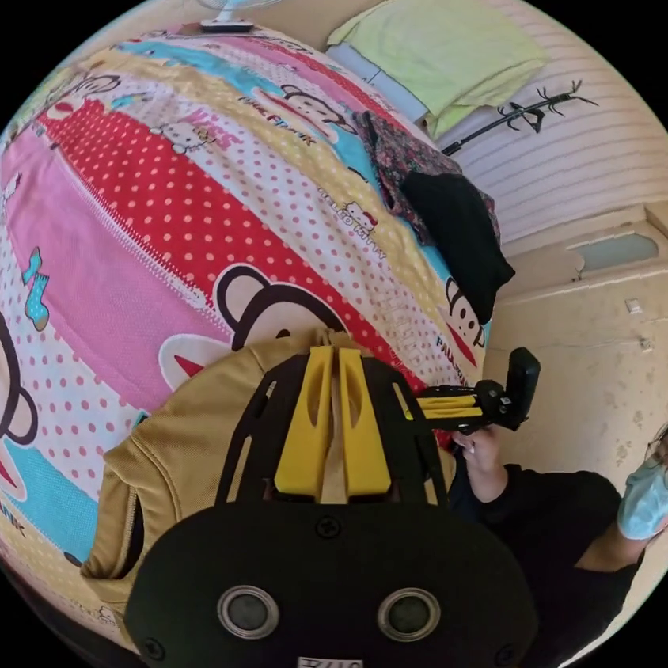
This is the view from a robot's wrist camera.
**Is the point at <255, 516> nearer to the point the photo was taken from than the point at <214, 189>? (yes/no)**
yes

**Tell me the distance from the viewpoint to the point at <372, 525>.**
4.2 centimeters

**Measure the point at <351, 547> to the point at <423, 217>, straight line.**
50.6 centimeters

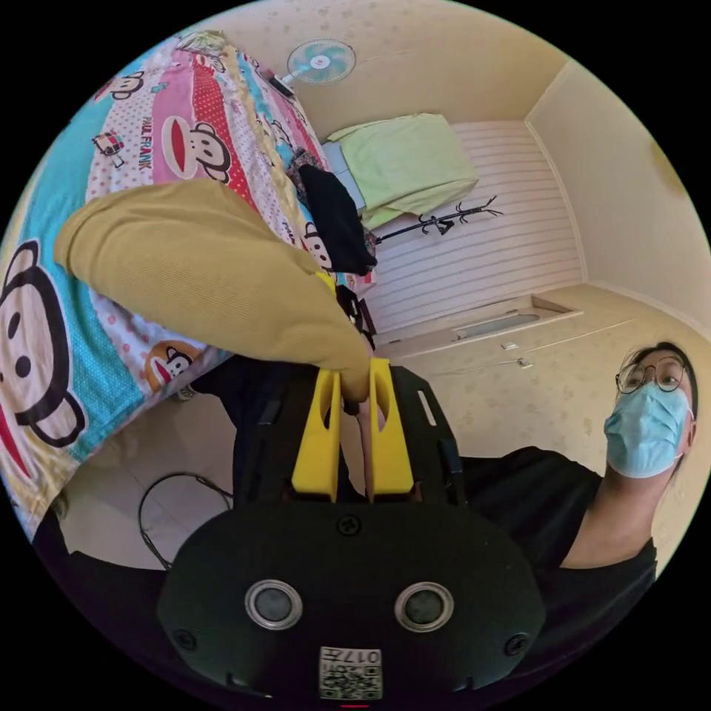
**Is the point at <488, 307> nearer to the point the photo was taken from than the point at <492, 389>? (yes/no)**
no

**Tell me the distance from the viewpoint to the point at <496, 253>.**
179.6 centimeters

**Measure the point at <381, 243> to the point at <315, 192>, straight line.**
175.7 centimeters

